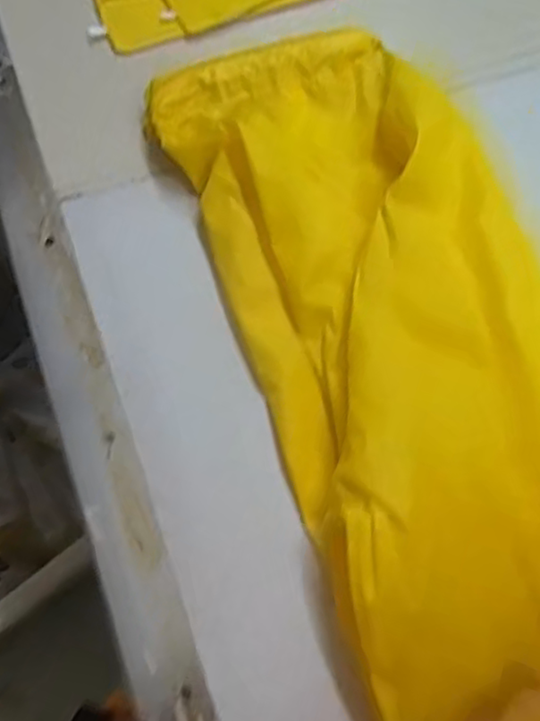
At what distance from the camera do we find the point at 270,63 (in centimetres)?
59.0

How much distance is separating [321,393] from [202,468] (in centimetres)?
10.4

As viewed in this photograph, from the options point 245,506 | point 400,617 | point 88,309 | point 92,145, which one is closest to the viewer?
point 400,617

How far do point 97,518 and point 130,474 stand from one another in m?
0.038

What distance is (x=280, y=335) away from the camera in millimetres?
520

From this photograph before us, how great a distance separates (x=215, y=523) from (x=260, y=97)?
0.365 meters

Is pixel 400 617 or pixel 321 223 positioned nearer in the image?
pixel 400 617

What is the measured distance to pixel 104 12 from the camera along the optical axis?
658mm

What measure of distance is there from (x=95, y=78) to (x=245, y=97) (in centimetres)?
15.2

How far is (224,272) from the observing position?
0.534 m

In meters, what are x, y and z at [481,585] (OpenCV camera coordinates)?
(0.127, 0.136, 0.407)

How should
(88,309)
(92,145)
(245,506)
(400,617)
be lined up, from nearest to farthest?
(400,617)
(245,506)
(88,309)
(92,145)

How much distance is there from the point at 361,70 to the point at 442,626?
46.0 cm

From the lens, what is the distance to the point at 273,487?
487 millimetres

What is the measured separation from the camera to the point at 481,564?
410mm

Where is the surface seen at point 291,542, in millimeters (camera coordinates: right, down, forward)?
(15, 128, 471)

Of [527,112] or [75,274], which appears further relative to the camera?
[527,112]

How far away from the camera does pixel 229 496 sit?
488 millimetres

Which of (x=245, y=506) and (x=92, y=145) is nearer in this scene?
(x=245, y=506)

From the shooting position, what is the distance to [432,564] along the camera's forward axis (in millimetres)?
406

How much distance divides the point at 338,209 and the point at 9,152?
0.980 ft

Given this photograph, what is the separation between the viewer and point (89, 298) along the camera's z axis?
544 mm

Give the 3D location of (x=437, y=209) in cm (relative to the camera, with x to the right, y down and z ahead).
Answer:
(12.8, -11.5, 51.7)
